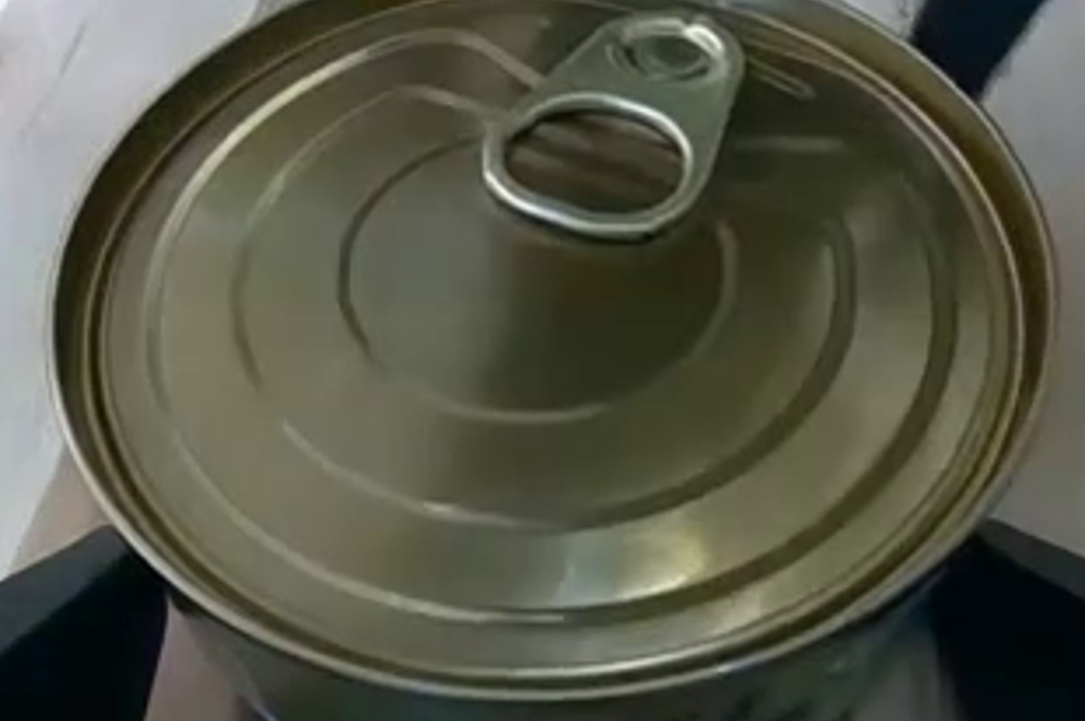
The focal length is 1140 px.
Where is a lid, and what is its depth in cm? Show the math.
Position in the image: (547, 323)
Edges: (61, 318), (1034, 318)
Apparent span = 1034 - 61 = 973 px
Actual span ≈ 8.0 cm
Depth = focal length · actual span / apparent span = 1140 · 8.0 / 973 = 9.4 cm
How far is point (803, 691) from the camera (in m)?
0.087
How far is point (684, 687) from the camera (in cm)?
7.8
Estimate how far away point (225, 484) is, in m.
0.088
